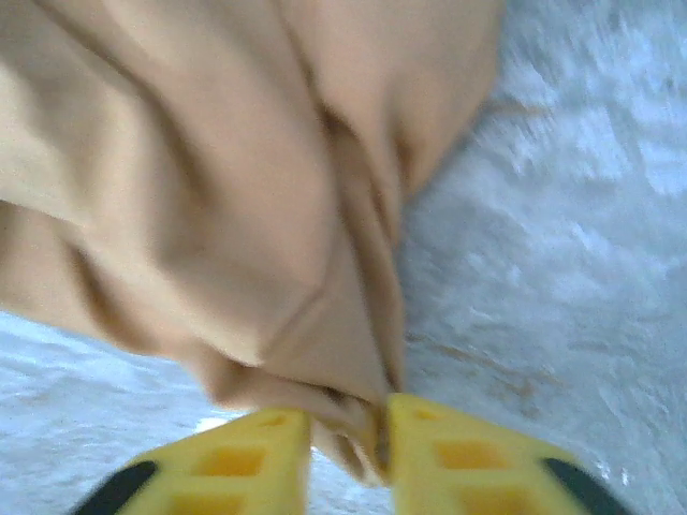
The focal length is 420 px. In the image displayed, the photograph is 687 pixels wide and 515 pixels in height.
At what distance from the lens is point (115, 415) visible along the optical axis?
154 millimetres

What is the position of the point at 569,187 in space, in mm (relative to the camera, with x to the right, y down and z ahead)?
(62, -20, 115)

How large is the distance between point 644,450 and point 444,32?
12.2 cm

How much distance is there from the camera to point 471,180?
12.1cm

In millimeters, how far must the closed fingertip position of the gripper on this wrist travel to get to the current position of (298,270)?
35

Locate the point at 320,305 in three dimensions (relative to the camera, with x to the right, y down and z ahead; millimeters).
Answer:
(-6, 11, 100)

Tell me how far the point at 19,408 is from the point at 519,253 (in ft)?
0.64

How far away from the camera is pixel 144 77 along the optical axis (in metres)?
0.10

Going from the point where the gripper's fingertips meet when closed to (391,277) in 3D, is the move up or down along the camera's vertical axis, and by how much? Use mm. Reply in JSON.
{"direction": "up", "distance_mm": 30}

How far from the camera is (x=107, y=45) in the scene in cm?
10.0

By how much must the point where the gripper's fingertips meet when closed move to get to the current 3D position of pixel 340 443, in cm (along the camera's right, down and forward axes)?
(-0.2, 1.4, 1.7)

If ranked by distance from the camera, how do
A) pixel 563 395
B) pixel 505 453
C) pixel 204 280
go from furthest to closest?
1. pixel 563 395
2. pixel 204 280
3. pixel 505 453

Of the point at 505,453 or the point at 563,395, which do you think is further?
the point at 563,395

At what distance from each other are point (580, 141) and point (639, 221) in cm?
2.7

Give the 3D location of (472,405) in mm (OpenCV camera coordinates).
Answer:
(38, 43, 123)

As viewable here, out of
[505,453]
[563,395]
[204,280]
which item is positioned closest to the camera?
[505,453]

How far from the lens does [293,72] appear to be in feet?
0.35

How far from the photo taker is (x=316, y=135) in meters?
0.10

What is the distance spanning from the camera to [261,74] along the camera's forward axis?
100mm

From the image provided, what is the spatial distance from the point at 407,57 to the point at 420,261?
2.20 inches

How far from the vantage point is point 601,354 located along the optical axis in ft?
0.38

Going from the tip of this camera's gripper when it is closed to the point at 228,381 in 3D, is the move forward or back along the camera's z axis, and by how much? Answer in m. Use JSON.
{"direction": "forward", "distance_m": 0.021}

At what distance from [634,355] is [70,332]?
188 millimetres

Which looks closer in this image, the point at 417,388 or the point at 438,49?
the point at 438,49

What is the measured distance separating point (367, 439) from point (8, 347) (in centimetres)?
15.3

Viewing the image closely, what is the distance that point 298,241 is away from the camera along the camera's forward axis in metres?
0.10
